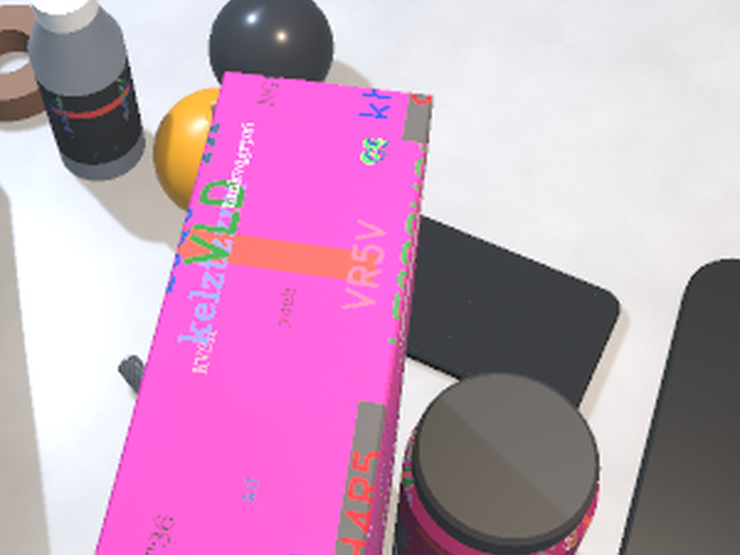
Identify whichever of the jar at pixel 492,504 and the surface at 430,210 lies farther from the camera. -> the surface at 430,210
Which of the two, the surface at 228,356 or the surface at 738,299, is further from the camera? -> the surface at 738,299
The surface at 504,499 — depth? Give it in centimeters. No need to be exact. -> 43 cm
What is the distance between the camera and the surface at 141,225? Give it in centimeters. No need to be exact. -> 63 cm
What distance is the surface at 85,53 from the camera at? Give it in centimeters. No need to be exact. -> 56 cm
